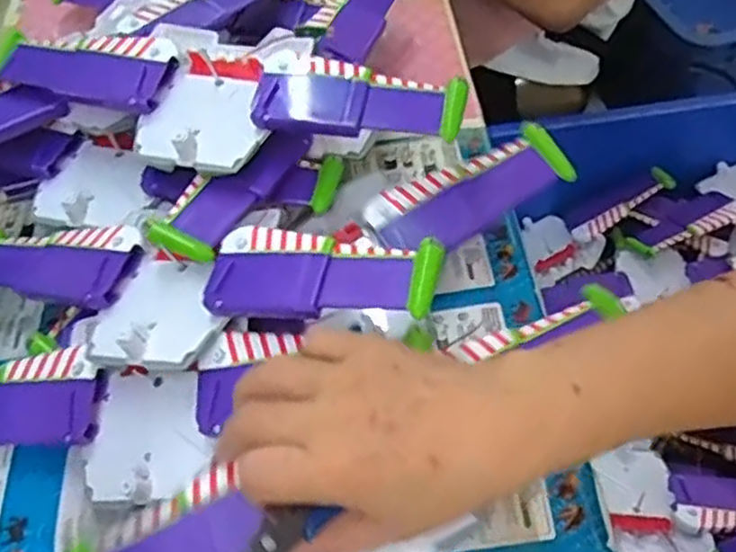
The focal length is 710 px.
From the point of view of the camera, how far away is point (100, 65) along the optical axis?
1.397ft

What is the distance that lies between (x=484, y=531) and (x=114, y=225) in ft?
0.898

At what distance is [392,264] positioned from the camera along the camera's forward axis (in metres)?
0.344

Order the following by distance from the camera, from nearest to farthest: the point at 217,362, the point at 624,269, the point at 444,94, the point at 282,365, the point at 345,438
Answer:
the point at 345,438, the point at 282,365, the point at 217,362, the point at 444,94, the point at 624,269

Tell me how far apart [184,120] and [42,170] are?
10.5 cm

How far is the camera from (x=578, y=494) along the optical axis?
1.169ft

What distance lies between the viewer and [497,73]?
2.493 feet

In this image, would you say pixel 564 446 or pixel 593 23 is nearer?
pixel 564 446

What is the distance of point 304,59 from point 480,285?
0.553ft

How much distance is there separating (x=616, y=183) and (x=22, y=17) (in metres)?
0.630

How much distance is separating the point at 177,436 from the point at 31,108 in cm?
22.7

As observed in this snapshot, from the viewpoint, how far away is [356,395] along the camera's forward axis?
0.296 meters

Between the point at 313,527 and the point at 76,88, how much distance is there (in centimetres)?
29.1

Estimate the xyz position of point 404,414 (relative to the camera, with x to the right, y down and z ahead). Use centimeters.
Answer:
(1.5, 5.7, 29.4)

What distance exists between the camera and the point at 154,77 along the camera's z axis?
425 millimetres

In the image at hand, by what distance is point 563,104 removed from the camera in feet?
2.605

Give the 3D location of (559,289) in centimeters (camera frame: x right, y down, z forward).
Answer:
(20.4, 1.5, 75.9)

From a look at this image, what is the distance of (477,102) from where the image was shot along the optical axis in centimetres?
51.8

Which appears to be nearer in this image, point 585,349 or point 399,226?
point 585,349

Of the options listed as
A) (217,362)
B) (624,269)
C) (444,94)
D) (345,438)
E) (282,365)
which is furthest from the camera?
(624,269)

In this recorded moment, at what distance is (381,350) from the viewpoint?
31.4cm

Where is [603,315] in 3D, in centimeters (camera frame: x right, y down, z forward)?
(12.3, 2.1, 37.4)

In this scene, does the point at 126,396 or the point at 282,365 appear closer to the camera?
the point at 282,365
